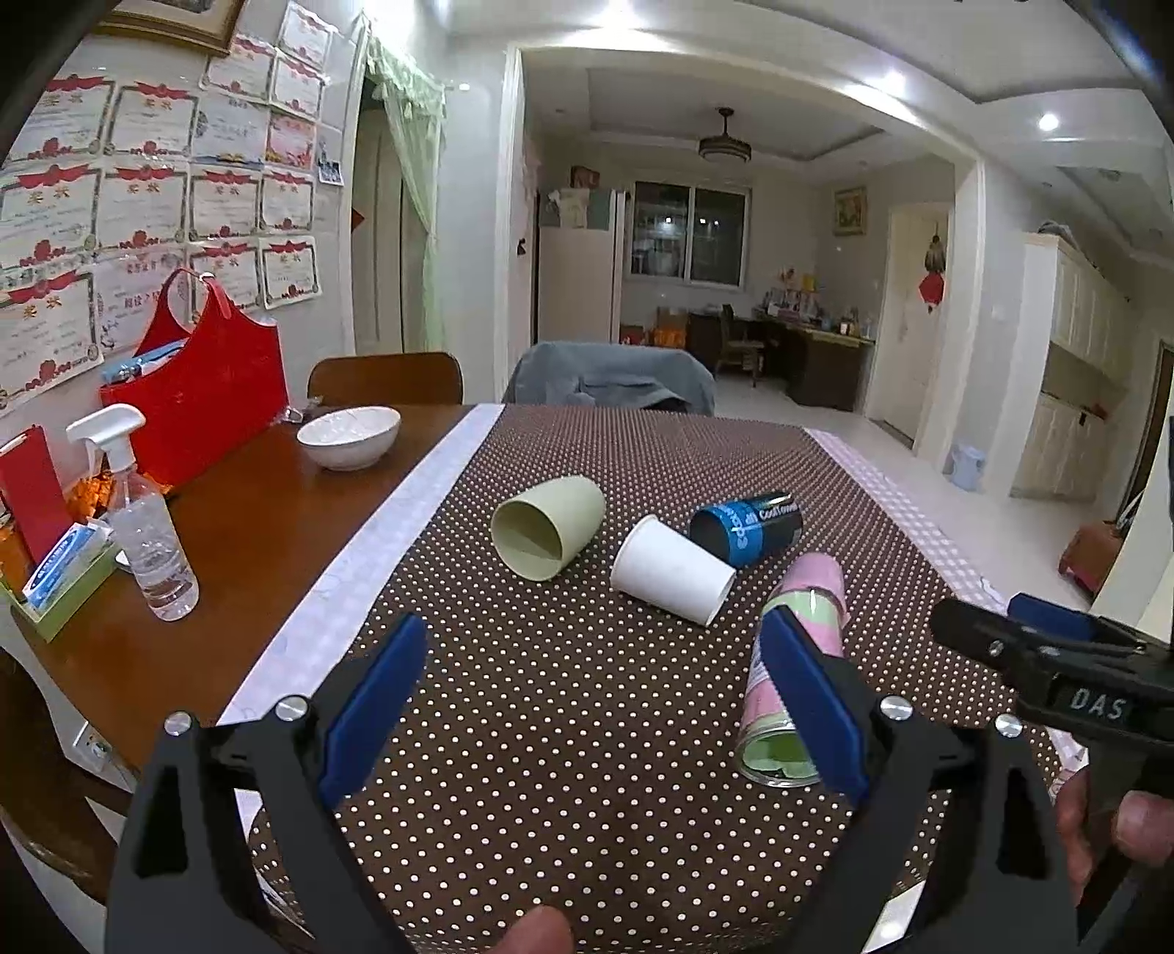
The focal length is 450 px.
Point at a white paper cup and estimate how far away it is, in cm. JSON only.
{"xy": [672, 571], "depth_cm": 34.6}
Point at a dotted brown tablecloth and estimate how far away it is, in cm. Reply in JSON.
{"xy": [588, 698], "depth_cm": 28.9}
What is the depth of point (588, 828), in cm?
20.2
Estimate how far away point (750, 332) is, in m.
4.507
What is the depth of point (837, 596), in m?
0.308
